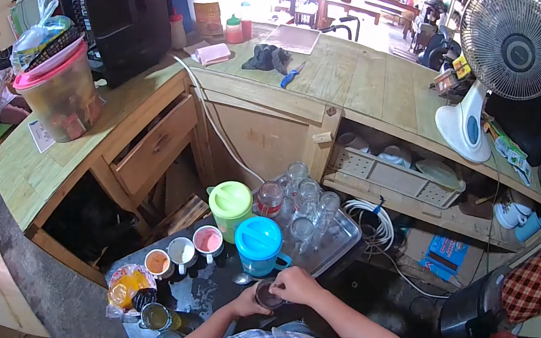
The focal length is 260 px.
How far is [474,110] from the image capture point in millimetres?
655

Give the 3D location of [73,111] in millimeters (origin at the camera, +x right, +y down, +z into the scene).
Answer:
(-574, -159, 569)

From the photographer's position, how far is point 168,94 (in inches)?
33.10

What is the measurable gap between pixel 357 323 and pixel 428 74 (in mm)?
1079

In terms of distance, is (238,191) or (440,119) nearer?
(238,191)

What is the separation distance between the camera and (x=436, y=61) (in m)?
2.856

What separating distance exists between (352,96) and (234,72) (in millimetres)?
409

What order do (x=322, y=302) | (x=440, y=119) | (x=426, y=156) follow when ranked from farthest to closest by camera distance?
(x=426, y=156)
(x=440, y=119)
(x=322, y=302)

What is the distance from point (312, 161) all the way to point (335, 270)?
424 mm

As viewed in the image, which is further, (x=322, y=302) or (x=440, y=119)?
(x=440, y=119)

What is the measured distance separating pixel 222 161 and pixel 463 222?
118.1 centimetres

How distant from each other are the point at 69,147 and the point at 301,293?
74.8 centimetres

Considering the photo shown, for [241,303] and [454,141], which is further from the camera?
[454,141]

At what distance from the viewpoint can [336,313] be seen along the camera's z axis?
1.486 feet

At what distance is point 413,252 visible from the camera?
1272mm

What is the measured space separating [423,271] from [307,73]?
1.326m

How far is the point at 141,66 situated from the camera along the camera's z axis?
0.855m

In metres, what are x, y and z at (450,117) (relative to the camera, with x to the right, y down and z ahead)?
(0.639, -0.170, 0.726)

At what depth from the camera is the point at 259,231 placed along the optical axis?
0.584 metres

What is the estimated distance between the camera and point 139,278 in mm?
640

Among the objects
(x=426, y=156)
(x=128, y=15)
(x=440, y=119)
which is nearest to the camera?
(x=128, y=15)

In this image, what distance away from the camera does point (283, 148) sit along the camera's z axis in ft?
3.315

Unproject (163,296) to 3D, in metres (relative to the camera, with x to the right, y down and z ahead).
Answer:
(-0.316, 0.393, 0.655)
